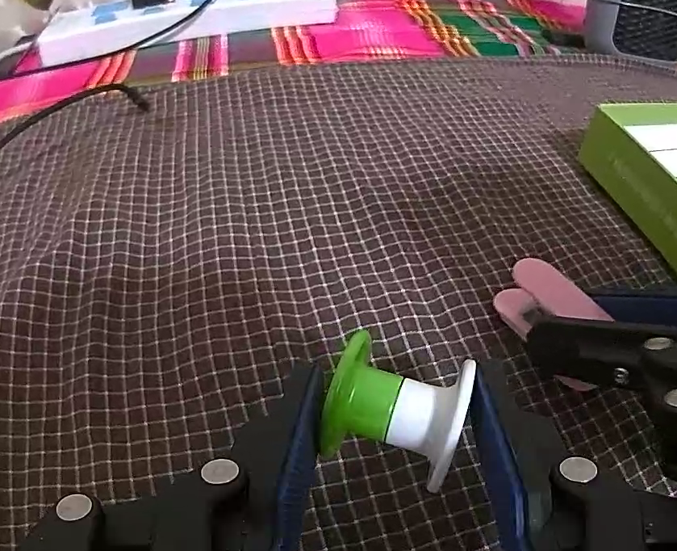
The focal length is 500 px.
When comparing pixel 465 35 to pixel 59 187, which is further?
pixel 465 35

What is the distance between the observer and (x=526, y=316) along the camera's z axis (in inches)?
6.28

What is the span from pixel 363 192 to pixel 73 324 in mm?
135

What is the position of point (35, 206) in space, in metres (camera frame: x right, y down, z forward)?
(-0.150, -0.031, 0.210)

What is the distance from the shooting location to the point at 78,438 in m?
0.137

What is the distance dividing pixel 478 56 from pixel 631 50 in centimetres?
15.0

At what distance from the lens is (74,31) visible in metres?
0.324

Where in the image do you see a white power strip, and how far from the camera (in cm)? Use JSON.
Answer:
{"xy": [254, 12], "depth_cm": 35.8}

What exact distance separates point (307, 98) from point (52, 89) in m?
0.198

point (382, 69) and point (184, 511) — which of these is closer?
point (184, 511)

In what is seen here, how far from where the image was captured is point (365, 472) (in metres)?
0.136

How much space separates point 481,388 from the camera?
4.12 inches

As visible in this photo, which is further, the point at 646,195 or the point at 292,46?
the point at 292,46

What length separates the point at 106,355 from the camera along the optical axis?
15.8cm

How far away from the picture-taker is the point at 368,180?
0.226 meters

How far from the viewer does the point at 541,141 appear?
0.846 ft

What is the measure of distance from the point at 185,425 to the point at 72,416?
1.58 inches

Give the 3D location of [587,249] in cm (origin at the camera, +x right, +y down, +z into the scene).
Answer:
(10.9, -1.1, 19.8)
